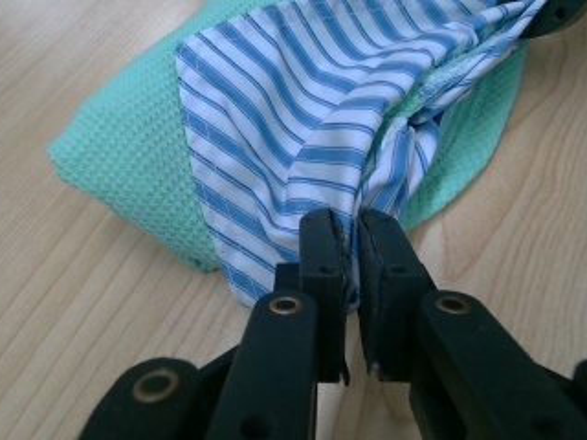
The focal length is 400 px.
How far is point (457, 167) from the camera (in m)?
0.130
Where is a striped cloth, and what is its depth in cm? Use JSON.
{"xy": [323, 81], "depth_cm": 12.7}
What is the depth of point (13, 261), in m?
0.146
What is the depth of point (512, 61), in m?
0.140
